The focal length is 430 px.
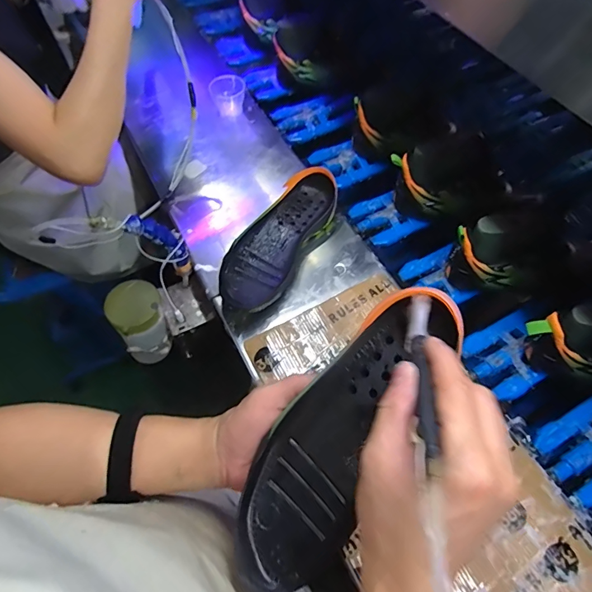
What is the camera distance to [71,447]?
0.382 metres

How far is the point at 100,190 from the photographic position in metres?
0.825

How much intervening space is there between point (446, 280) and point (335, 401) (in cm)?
35.6

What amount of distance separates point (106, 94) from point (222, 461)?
1.554 ft

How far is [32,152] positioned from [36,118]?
41mm

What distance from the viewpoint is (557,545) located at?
450mm

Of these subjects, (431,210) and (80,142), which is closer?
(80,142)

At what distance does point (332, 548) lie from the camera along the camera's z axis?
32.7 centimetres

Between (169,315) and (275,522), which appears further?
(169,315)

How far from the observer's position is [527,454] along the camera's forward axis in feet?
1.606

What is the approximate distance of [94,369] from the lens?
1217mm

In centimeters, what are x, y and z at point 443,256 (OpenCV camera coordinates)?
(22.9, -6.2, 66.3)

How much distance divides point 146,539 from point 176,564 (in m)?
0.028

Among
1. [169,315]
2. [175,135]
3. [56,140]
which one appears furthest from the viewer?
[175,135]

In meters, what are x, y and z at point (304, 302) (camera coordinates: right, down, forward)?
(0.013, 0.009, 0.611)

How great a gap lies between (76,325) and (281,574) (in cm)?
105.9

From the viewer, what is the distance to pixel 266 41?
0.916 m

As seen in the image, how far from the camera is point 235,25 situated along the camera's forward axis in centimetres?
100.8

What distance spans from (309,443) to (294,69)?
0.729m

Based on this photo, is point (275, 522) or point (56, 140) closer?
point (275, 522)

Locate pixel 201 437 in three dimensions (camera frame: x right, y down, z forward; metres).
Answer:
(-0.084, 0.126, 0.388)

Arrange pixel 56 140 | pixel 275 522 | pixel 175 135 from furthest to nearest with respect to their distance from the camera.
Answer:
pixel 175 135 > pixel 56 140 > pixel 275 522

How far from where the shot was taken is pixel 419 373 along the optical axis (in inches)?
10.61
